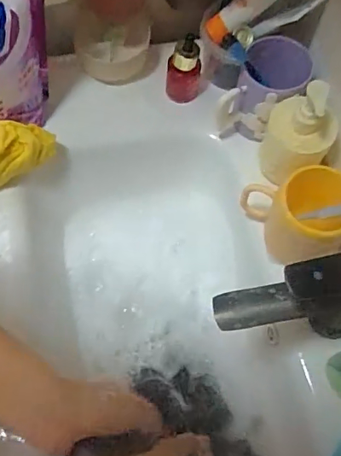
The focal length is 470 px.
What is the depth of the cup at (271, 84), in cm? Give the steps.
Edges: (279, 35), (222, 136)
Actual size ~ 15.0 cm
Size in the image = sqrt((279 - 222)**2 + (136 - 35)**2) = 116 px
Depth = focal length * actual size / size in the image = 470 * 15.0 / 116 = 60.8 cm
